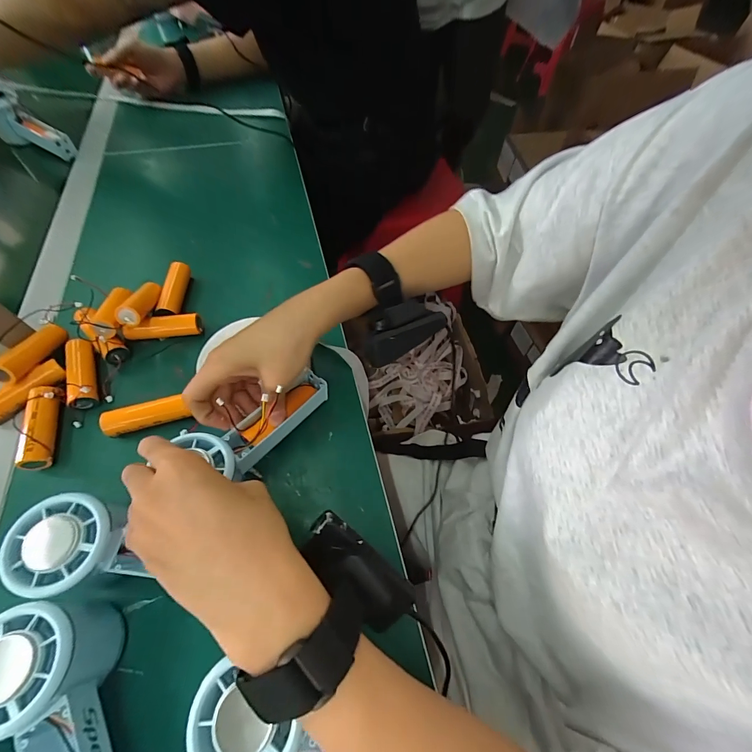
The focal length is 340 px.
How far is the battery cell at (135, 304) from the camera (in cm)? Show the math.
Edges: (159, 284), (120, 325)
True span ≈ 5.8 cm
Span in the image = √((159 - 120)² + (325 - 284)²) = 57 px
Distance = focal length · true span / span in the image = 340 · 5.8 / 57 = 34.6 cm
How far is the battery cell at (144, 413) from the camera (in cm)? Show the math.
Edges: (99, 427), (186, 405)
True span ≈ 8.0 cm
Span in the image = √((186 - 99)² + (427 - 405)²) = 90 px
Distance = focal length · true span / span in the image = 340 · 8.0 / 90 = 30.2 cm
